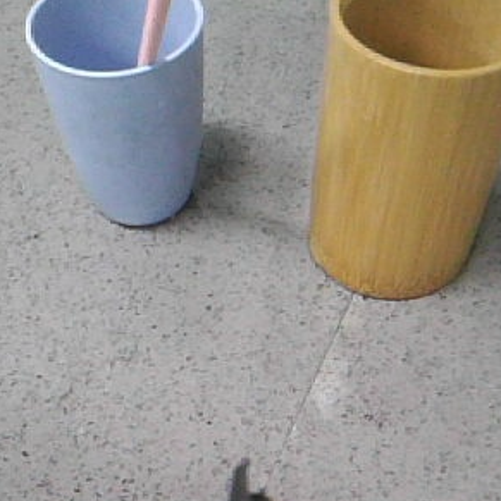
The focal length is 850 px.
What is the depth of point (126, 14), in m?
0.409
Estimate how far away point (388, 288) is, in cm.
40.2
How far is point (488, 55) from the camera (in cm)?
36.1
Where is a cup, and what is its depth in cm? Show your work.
Pixel: (128, 121)
Edge pixels: (47, 97), (202, 97)
Span in pixels = 202 - 47 = 155 px
True span: about 7.0 cm
Depth = focal length * true span / span in pixels = 850 * 7.0 / 155 = 38.4 cm
